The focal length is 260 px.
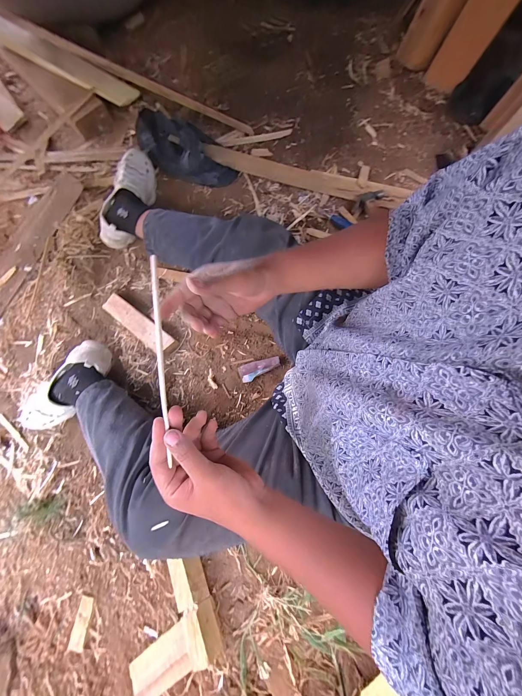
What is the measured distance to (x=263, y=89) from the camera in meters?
0.955

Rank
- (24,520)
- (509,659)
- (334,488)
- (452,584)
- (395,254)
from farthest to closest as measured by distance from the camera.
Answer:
(24,520) → (334,488) → (395,254) → (452,584) → (509,659)

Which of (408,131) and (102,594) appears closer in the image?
(102,594)

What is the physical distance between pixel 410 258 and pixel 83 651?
101.6 centimetres

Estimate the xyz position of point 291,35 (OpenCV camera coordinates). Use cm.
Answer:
(12.0, -122.5, 103.1)

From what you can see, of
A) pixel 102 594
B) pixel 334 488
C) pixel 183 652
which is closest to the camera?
pixel 334 488

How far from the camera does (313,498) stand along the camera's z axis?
406mm

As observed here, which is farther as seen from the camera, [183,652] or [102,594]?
[102,594]

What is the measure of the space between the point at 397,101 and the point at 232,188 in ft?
2.169

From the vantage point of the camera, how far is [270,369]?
653mm

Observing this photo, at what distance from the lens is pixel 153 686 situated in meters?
0.500

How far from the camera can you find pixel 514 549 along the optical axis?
0.146 metres

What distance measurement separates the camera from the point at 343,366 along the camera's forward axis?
329 millimetres

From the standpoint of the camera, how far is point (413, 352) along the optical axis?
0.814ft

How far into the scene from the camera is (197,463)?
0.265 meters

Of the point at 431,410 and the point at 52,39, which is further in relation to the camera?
the point at 52,39

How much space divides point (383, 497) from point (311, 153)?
0.967 m

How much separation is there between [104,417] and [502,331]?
639 millimetres

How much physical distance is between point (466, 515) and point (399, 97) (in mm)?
1277

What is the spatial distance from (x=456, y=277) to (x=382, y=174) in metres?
0.776

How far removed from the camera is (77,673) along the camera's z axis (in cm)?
57.6

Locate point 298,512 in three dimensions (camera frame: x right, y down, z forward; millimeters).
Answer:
(43, 188, 300)

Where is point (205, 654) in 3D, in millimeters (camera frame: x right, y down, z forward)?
(-92, 502, 430)
